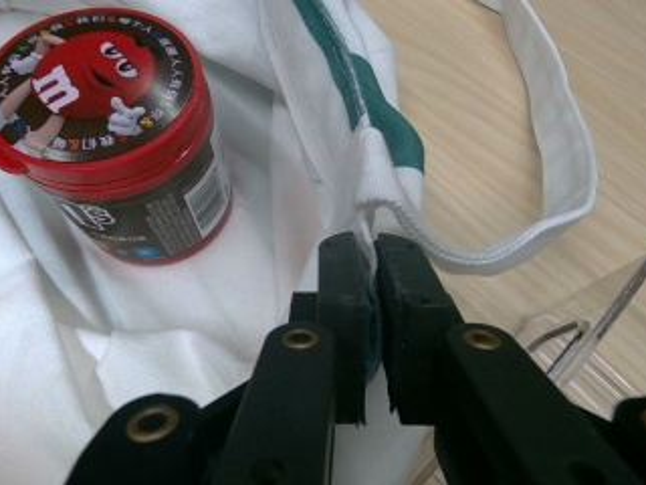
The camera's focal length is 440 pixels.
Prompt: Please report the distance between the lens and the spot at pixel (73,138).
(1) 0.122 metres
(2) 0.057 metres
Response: (1) 0.122 metres

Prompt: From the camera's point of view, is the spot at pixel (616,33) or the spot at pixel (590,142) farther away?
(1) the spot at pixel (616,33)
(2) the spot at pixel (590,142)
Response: (1) the spot at pixel (616,33)

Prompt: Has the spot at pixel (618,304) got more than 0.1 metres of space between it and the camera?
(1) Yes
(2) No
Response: (1) Yes

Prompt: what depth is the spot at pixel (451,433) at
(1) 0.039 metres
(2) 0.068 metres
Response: (2) 0.068 metres

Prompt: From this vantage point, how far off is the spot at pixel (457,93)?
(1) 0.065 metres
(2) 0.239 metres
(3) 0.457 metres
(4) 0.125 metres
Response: (2) 0.239 metres

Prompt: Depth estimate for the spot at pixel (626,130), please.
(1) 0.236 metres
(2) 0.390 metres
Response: (1) 0.236 metres

